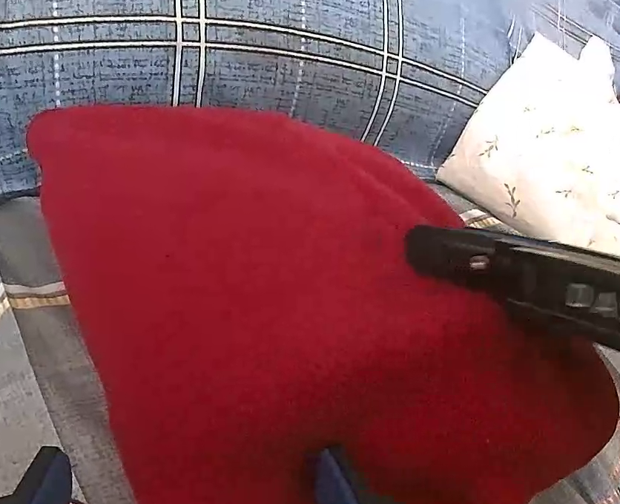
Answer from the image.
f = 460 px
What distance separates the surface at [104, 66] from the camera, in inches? Roughly 9.1 inches.
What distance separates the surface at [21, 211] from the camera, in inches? Roughly 8.9 inches.
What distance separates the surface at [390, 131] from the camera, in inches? Roughly 14.4 inches.
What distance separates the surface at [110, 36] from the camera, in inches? Roughly 8.9 inches.
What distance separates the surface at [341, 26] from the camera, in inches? Roughly 11.8 inches.
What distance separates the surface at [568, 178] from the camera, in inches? Roughly 12.6 inches.
